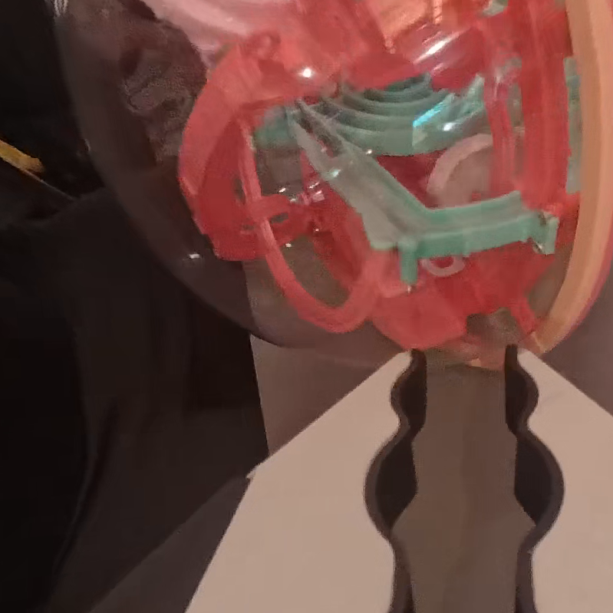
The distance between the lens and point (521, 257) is 13 centimetres.
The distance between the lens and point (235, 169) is 14 centimetres.
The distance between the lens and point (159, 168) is 16 centimetres.
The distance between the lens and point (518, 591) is 7 centimetres.
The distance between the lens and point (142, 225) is 18 centimetres.
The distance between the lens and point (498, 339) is 14 centimetres.
